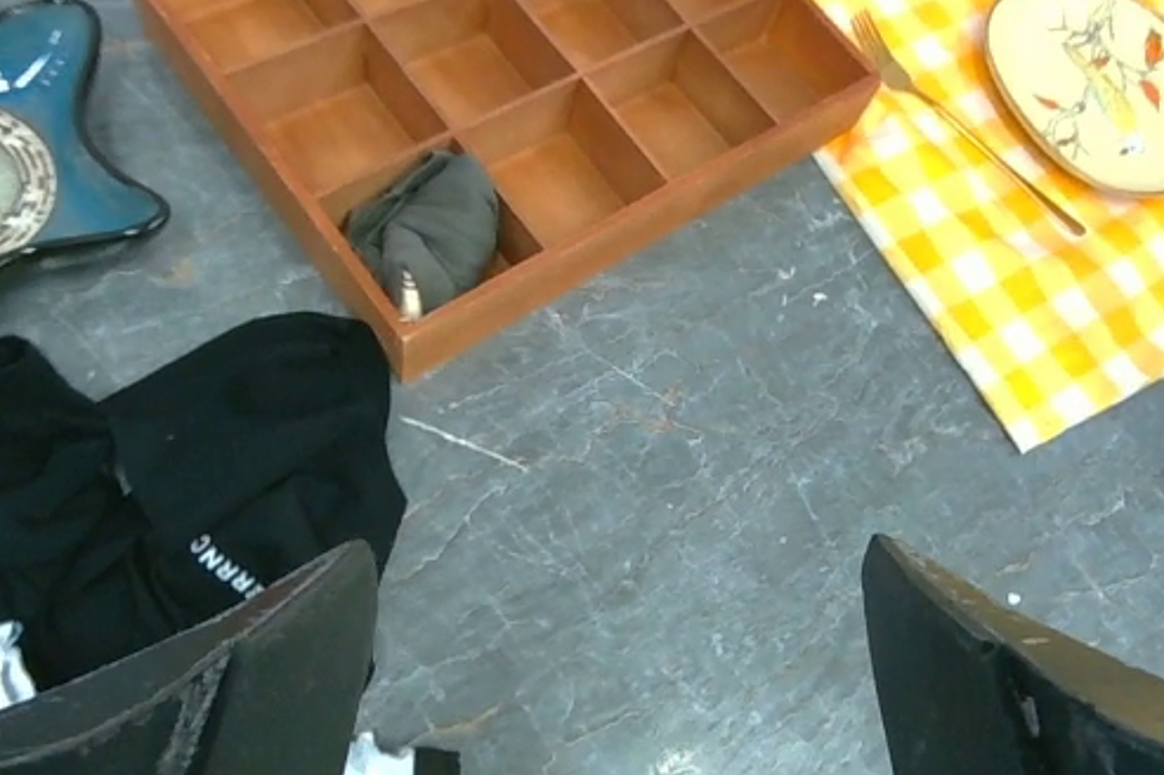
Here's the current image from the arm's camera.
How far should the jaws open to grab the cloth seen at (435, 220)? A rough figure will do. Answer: 7 centimetres
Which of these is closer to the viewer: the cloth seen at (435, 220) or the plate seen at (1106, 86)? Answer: the cloth
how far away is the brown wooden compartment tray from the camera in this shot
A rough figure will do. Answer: 57 centimetres
